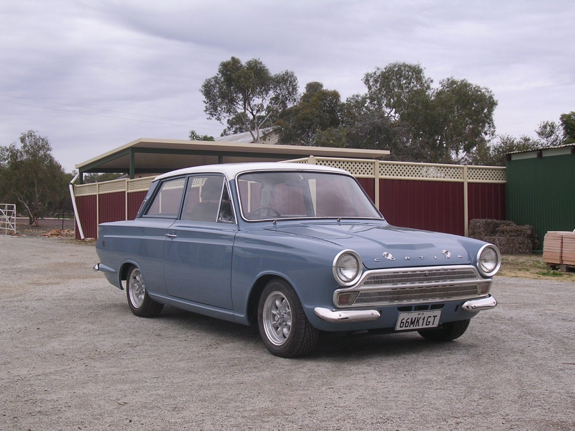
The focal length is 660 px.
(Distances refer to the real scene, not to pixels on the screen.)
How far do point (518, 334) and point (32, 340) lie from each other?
470 cm

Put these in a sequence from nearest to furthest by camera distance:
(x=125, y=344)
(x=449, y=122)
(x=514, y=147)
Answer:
(x=125, y=344)
(x=514, y=147)
(x=449, y=122)

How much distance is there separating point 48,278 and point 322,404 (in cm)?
918

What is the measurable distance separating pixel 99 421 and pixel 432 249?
291 cm

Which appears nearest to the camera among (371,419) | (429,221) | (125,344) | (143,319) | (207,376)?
(371,419)

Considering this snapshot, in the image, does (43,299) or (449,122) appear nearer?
(43,299)

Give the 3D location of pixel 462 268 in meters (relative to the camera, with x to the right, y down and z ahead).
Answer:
(1.43, 0.43, 5.37)

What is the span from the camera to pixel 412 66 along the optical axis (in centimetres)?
5297

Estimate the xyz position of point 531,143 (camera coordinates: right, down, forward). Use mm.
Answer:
(15499, -4561, 41906)

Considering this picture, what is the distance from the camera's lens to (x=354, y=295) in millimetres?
4891

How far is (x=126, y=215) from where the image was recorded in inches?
945

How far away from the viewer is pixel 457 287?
5.35 meters

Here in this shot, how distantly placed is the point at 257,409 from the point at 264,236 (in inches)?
74.2

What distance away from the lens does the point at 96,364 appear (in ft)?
17.3

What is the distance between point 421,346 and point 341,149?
20.1m

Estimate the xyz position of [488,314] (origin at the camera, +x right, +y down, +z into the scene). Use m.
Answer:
(2.32, 1.14, 7.62)

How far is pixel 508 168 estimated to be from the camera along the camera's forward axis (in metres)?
18.5

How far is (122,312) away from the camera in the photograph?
26.4 feet

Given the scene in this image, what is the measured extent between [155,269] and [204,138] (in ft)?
186

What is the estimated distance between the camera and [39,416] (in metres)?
3.93

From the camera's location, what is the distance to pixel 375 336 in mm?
6402

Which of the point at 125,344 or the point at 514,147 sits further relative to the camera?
the point at 514,147

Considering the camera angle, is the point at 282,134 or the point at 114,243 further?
the point at 282,134
